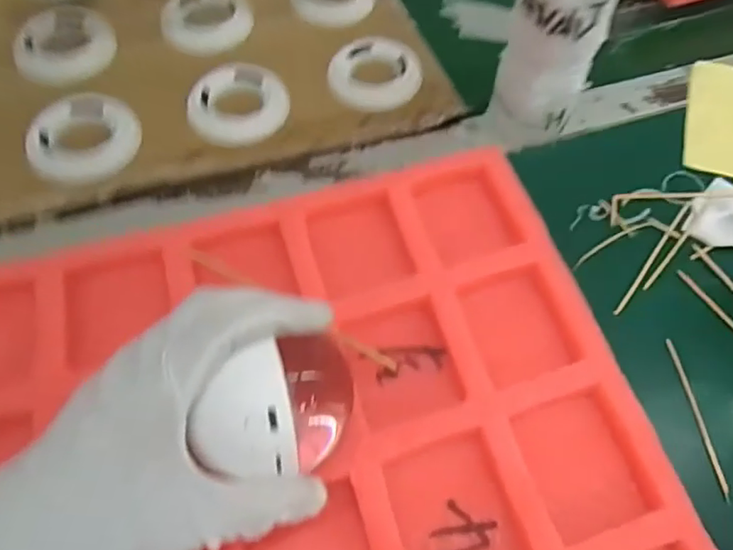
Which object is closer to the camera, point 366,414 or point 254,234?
point 366,414

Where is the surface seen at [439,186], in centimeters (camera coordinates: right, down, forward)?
(4.7, -5.6, 35.3)

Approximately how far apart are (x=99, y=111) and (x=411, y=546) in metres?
0.349

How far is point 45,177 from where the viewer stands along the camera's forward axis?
39.0cm

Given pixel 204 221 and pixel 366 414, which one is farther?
pixel 204 221

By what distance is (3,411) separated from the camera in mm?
282

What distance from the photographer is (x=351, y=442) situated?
276mm

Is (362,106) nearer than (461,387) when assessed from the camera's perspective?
No

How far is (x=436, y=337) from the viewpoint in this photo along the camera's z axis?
1.021 feet

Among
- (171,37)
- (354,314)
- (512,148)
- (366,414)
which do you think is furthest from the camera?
(171,37)

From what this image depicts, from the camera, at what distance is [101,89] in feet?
1.379

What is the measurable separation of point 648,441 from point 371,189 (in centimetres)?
21.5

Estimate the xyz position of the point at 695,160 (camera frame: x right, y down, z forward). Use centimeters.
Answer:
(25.0, -8.7, 40.4)

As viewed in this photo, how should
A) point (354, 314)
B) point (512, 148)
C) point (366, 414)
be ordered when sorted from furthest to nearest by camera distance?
point (512, 148) → point (354, 314) → point (366, 414)

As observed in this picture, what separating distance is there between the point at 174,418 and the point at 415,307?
14.3 cm

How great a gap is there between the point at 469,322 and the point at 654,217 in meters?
0.173

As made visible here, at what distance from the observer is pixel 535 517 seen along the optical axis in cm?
25.7

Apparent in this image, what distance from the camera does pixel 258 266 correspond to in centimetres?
33.4

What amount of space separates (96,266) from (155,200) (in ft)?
0.217

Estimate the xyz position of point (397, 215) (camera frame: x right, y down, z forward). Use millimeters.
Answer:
(20, -37, 348)

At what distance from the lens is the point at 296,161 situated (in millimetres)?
405

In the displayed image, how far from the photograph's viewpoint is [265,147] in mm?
415

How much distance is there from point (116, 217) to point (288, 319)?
0.606 feet
